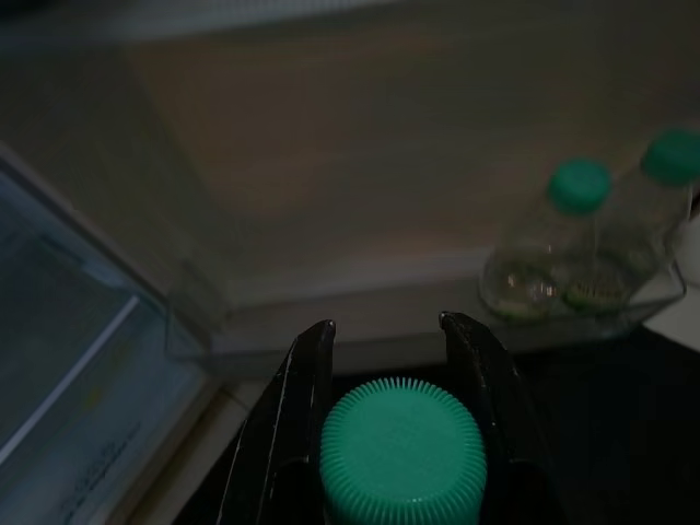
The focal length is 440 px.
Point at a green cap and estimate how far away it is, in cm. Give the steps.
Position in the image: (401, 448)
Edge pixels: (321, 450), (486, 450)
Apparent size = 486 − 321 = 165 px
Actual size ≈ 2.7 cm
Depth = focal length × actual size ÷ apparent size = 440 × 2.7 ÷ 165 = 7.2 cm
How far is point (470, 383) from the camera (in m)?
0.083
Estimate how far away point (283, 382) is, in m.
0.081
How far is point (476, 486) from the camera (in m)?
0.068
